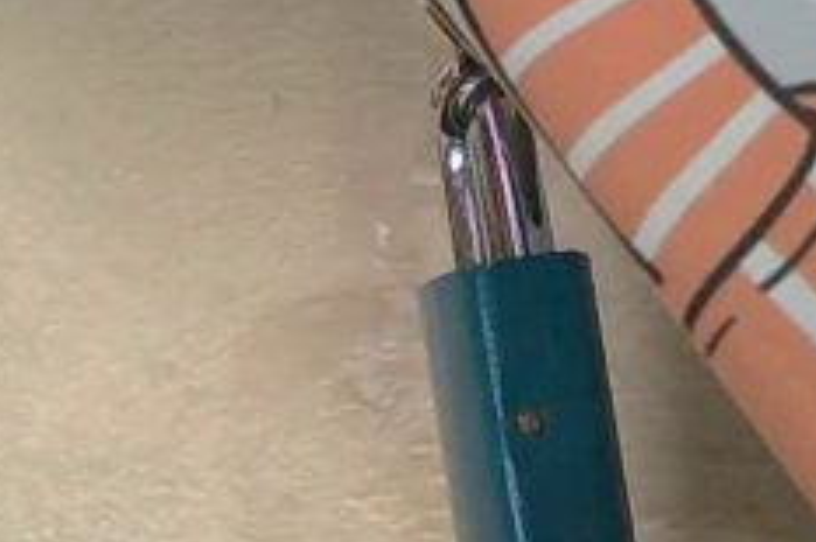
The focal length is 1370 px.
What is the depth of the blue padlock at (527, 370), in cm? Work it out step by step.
Actual size ≈ 1.1 cm
Edges: (435, 385), (604, 359)
Size in pixels = sqrt((604 - 435)^2 + (385 - 359)^2) = 171 px
Depth = focal length * actual size / size in pixels = 1370 * 1.1 / 171 = 8.8 cm
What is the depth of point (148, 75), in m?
0.149
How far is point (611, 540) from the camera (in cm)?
8.5
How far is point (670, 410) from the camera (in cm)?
11.8
